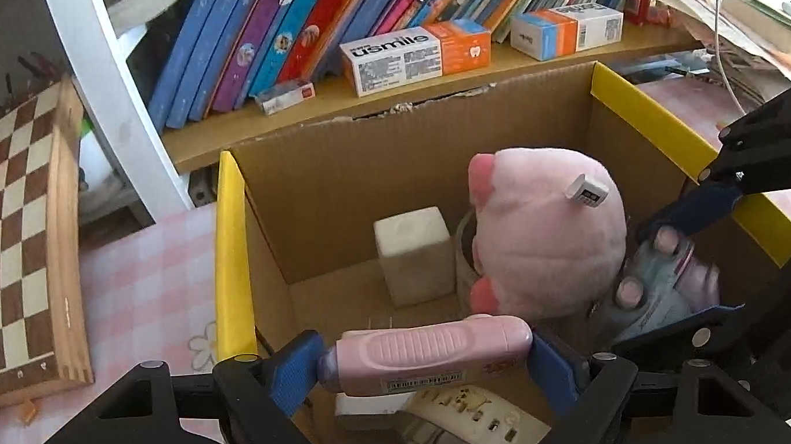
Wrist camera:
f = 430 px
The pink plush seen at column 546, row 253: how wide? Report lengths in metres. Roughly 0.066 metres.
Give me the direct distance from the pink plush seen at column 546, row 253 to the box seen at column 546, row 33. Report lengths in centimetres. 33.2 centimetres
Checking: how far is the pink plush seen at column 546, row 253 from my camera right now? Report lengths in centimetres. I'd estimate 17.1 centimetres.
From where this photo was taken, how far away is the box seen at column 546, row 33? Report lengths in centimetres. The camera is 41.0 centimetres from the box seen at column 546, row 33.
